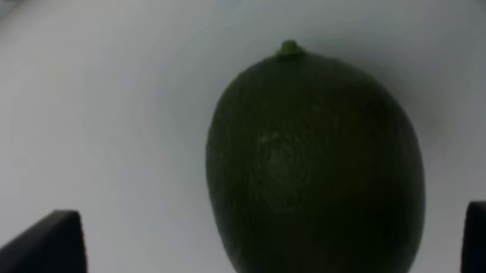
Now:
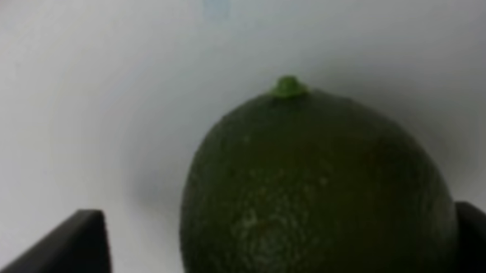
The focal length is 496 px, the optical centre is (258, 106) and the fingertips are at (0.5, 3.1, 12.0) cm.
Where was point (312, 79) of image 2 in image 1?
[308, 45]
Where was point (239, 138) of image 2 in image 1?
[254, 85]
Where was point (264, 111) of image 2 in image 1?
[272, 65]
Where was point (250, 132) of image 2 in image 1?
[262, 80]
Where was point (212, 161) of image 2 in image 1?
[233, 103]
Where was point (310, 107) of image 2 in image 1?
[307, 61]
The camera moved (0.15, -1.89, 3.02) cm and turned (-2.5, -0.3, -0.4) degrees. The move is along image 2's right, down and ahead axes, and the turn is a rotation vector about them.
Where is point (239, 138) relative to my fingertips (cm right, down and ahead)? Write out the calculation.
In image 1: (254, 85)
Lens distortion: small
Without the rotation = (254, 85) rotated by (2.5, 0.3, 0.4) degrees = (257, 63)
Disparity in y = 63 - 138 = -75 px
Pixels from centre = 63 - 106 = -43 px
Depth = (focal length × move down - pixels from centre × move ahead) / disparity = (496 × (-1.89) - (-43) × 3.02) / (-75) = (-937.44 - (-129.86)) / (-75) = -807.58 / (-75) = 10.8 cm
Right of the camera = (x - centre x) × depth / focal length = (239 - 258) × 10.8 / 496 = -0.4 cm
Down from the camera = (y - centre y) × depth / focal length = (138 - 106) × 10.8 / 496 = 0.7 cm
Offset = (right, down, depth) - fingertips = (-0.4, 0.7, 10.8) - (0.5, 3.1, 12.0) = (-0.9, -2.4, -1.2) cm
Between the fingers? no
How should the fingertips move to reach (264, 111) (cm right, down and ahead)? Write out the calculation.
In image 1: (272, 65)
Lens distortion: small
Without the rotation = (272, 65) rotated by (2.5, 0.3, 0.4) degrees = (275, 43)
Disparity in y = 43 - 111 = -68 px
Pixels from centre = 43 - 106 = -63 px
Depth = (focal length × move down - pixels from centre × move ahead) / disparity = (496 × (-1.89) - (-63) × 3.02) / (-68) = (-937.44 - (-190.26)) / (-68) = -747.18 / (-68) = 11.0 cm
Right of the camera = (x - centre x) × depth / focal length = (264 - 258) × 11.0 / 496 = 0.1 cm
Down from the camera = (y - centre y) × depth / focal length = (111 - 106) × 11.0 / 496 = 0.1 cm
Offset = (right, down, depth) - fingertips = (0.1, 0.1, 11.0) - (0.5, 3.1, 12.0) = (-0.4, -3.0, -1.0) cm
Between the fingers? no
